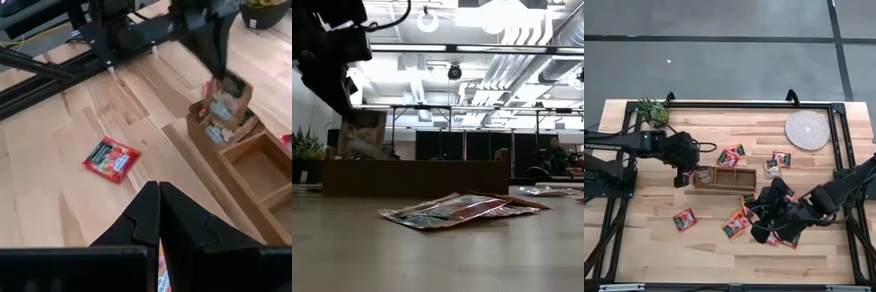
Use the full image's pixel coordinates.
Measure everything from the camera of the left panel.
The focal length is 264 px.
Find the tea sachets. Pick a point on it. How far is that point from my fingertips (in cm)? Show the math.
Where the fingertips would meet: pixel (162, 191), depth ~ 10.9 cm
Tea sachets: pixel (113, 158), depth ~ 43.1 cm
Ahead = object depth - fingertip depth = 43.1 - 10.9 = 32.2 cm
Right of the fingertips ~ -5.0 cm
Down from the fingertips ~ 0.1 cm
Straight-line distance = sqrt(ahead**2 + right**2 + down**2) = sqrt(32.2**2 + (-5.0)**2 + 0.1**2) = 32.6 cm
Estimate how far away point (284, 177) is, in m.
0.344
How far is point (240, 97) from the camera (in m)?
0.317
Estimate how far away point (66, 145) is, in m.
0.477
